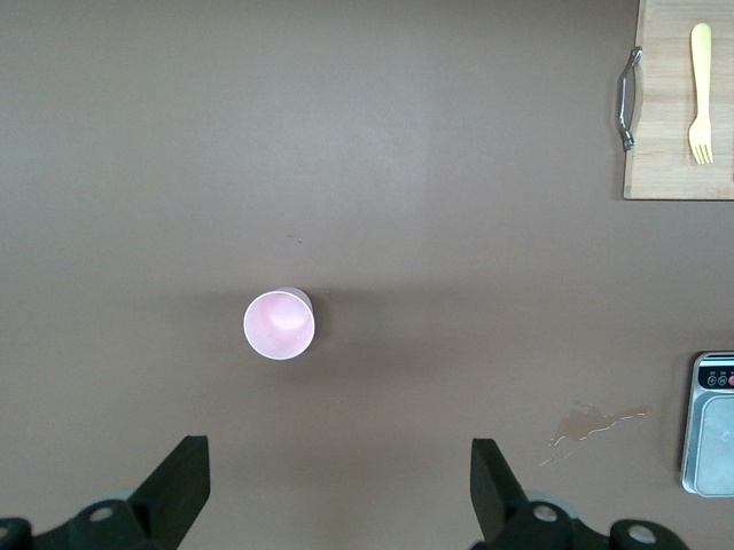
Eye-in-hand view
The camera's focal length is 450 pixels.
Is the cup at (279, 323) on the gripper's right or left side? Left.
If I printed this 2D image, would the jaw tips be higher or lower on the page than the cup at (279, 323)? Lower.
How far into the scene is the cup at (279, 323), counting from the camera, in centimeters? 55.8 cm.
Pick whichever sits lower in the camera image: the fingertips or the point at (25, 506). The point at (25, 506).
